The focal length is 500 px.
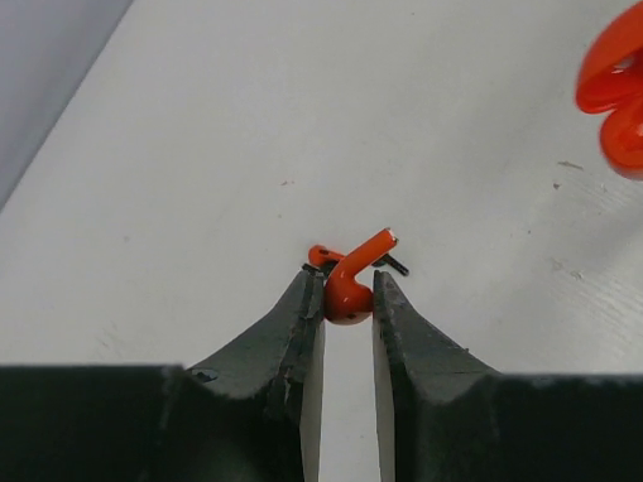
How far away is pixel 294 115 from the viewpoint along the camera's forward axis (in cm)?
41.8

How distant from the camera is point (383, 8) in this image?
1.301ft

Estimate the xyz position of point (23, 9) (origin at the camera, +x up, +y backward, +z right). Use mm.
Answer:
(223, -481, -287)

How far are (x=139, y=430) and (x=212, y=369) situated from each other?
0.141 ft

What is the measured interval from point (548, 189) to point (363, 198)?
13.3 cm

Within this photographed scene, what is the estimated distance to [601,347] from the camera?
0.29m

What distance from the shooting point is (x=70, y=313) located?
496 millimetres

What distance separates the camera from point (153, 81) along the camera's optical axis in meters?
0.50

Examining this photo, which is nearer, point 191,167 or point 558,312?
point 558,312

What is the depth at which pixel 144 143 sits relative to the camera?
488mm

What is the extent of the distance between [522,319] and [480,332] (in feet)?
0.09

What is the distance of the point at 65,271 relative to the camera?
0.51 metres

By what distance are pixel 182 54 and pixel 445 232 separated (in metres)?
0.32

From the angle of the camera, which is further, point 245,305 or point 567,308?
point 245,305

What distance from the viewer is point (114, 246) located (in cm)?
48.4

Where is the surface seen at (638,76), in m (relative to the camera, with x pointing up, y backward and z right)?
(0.044, -0.125, 0.085)

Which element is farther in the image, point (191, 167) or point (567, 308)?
point (191, 167)

